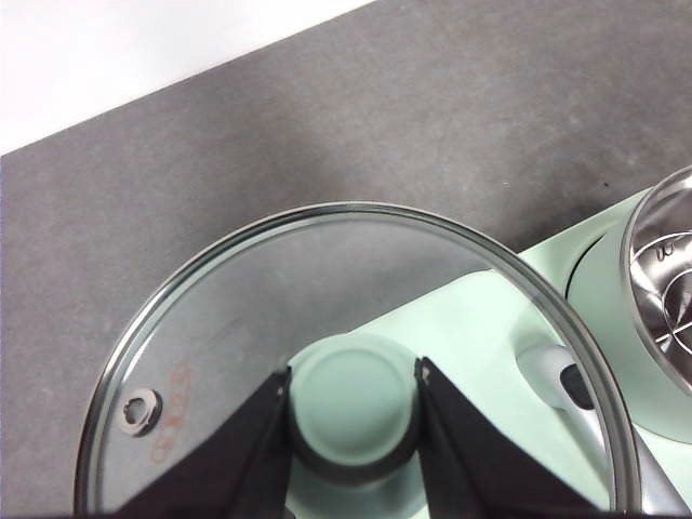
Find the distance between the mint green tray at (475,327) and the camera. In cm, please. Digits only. 30.5
